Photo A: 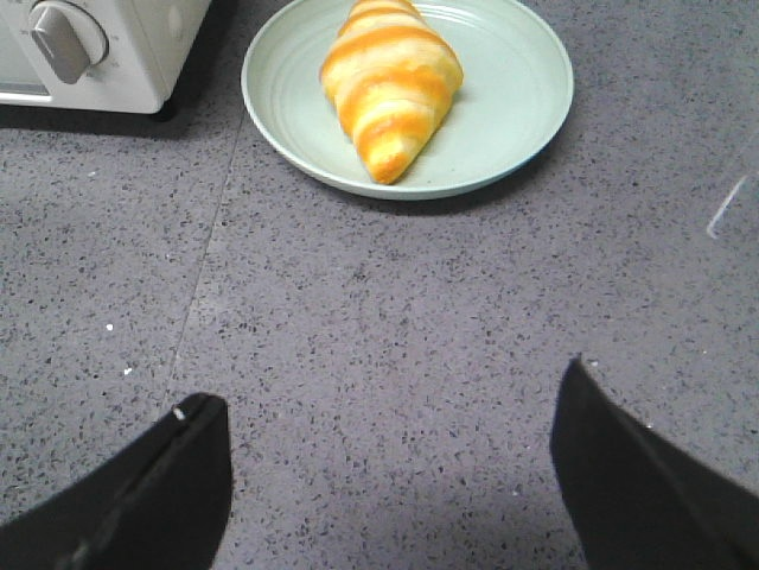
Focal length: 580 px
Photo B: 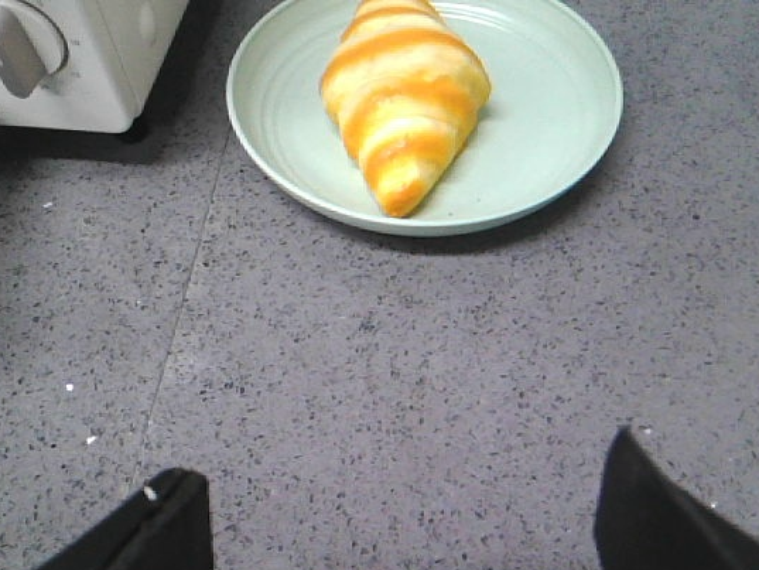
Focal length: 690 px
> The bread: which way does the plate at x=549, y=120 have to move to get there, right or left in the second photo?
Left.
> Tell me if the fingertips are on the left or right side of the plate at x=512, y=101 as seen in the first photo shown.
Left.
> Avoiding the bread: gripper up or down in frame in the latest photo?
Down.
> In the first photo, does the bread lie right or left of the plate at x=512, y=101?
Left.
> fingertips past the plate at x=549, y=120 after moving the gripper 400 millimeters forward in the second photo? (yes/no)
Yes.
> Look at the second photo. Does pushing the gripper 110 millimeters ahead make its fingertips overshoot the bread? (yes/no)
No.
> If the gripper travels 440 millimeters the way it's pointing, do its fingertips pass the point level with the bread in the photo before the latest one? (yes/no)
Yes.
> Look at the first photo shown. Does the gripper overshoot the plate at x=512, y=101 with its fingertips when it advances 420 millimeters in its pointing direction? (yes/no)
Yes.
